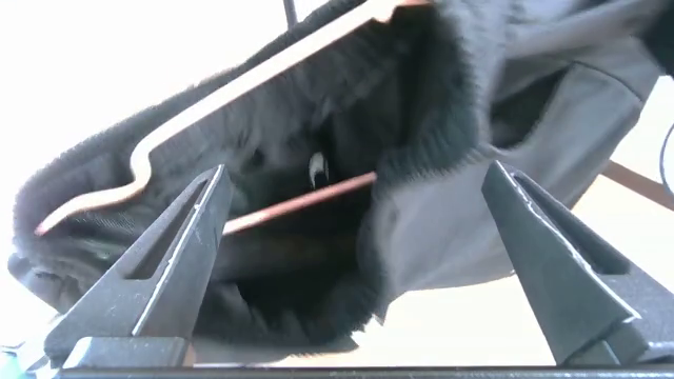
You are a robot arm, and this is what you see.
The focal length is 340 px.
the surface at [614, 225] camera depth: 1.194 metres
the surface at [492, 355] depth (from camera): 1.014 metres
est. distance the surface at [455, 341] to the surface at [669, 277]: 0.731 metres
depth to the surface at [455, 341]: 1.008 metres
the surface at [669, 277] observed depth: 1.081 metres
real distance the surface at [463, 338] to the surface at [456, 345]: 0.031 metres
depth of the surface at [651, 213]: 1.209 metres
